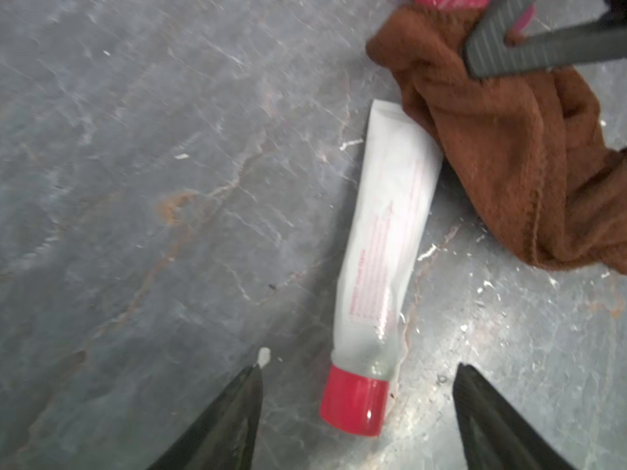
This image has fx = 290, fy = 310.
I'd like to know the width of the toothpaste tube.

33 mm

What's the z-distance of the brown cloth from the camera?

130 mm

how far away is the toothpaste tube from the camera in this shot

135 mm

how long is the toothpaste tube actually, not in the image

138 mm

